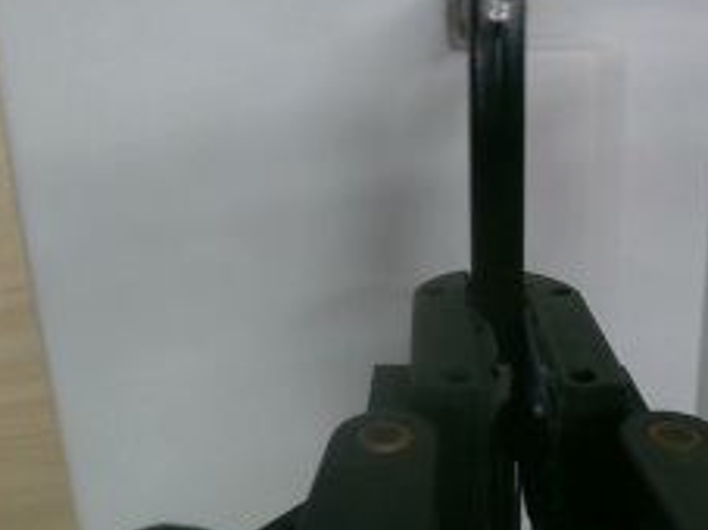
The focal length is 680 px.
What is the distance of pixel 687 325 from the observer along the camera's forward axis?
16.0 cm

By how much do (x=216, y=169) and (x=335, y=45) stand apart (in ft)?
0.123

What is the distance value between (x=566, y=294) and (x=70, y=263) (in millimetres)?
113

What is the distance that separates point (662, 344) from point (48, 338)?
14.8 cm

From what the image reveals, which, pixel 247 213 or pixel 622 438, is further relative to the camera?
pixel 247 213

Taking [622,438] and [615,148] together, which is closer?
[622,438]

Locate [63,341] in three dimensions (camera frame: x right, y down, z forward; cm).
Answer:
(-6.7, 1.8, 16.6)

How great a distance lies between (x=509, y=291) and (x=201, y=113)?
88mm

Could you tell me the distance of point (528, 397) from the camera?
8.7cm

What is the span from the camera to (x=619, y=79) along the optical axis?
0.147 m

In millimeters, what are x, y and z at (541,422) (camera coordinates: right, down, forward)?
(23, 20, 82)

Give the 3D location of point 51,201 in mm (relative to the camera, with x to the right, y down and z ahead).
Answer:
(-66, -14, 157)

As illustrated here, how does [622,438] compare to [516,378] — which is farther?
[516,378]

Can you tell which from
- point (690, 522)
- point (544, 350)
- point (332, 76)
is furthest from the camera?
point (332, 76)

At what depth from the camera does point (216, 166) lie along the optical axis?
154 mm

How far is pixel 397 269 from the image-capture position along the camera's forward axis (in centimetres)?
15.9

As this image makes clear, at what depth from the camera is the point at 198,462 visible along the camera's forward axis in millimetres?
173

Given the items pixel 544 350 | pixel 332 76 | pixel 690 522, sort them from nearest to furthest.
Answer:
pixel 690 522
pixel 544 350
pixel 332 76

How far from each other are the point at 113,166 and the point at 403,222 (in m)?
0.065

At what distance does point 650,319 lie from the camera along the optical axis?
0.525 ft

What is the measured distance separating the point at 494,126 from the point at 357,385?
9.5cm

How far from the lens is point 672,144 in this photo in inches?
5.90

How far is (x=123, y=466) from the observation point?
17.4 cm
